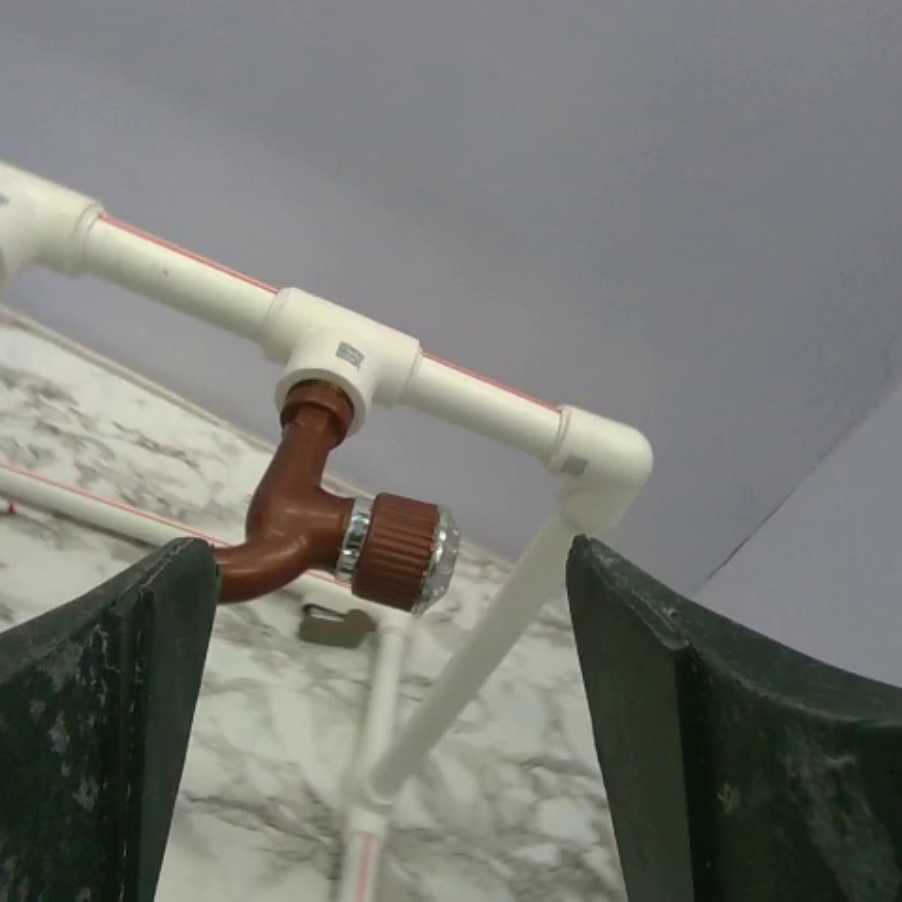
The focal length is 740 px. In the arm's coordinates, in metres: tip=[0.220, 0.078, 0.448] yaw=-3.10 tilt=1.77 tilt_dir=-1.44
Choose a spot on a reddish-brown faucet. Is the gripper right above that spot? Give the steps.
Reddish-brown faucet: pixel (393, 545)
Where the gripper would land: below the picture
Offset right in the picture ≈ 0.021 m
Offset up in the picture ≈ 0.061 m
Picture right, in the arm's axes = (cos(yaw), sin(yaw)) = (cos(-3.10), sin(-3.10)) = (-0.999, -0.042)
Picture up, in the arm's axes = (-sin(yaw), cos(yaw)) = (0.042, -0.999)
Move = offset right × picture right + offset up × picture up = 0.021 × (-0.999, -0.042) + 0.061 × (0.042, -0.999) = (-0.018, -0.062) m
Goal = tip + move = (0.220, 0.078) + (-0.018, -0.062) = (0.202, 0.016) m
Distance to move = √((-0.018)² + (-0.062)²) = 0.065 m
Lined up (within 0.02 m)? 0.065 ≥ 0.02, so no
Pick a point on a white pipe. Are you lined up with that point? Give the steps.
White pipe: pixel (534, 581)
Where the gripper would land: below the picture
Offset right in the picture ≈ 0.124 m
Offset up in the picture ≈ 0.152 m
Picture right, in the arm's axes = (cos(yaw), sin(yaw)) = (cos(-3.10), sin(-3.10)) = (-0.999, -0.042)
Picture up, in the arm's axes = (-sin(yaw), cos(yaw)) = (0.042, -0.999)
Move = offset right × picture right + offset up × picture up = 0.124 × (-0.999, -0.042) + 0.152 × (0.042, -0.999) = (-0.117, -0.157) m
Goal = tip + move = (0.220, 0.078) + (-0.117, -0.157) = (0.103, -0.079) m
Distance to move = √((-0.117)² + (-0.157)²) = 0.196 m
Lined up (within 0.02 m)? 0.196 ≥ 0.02, so no
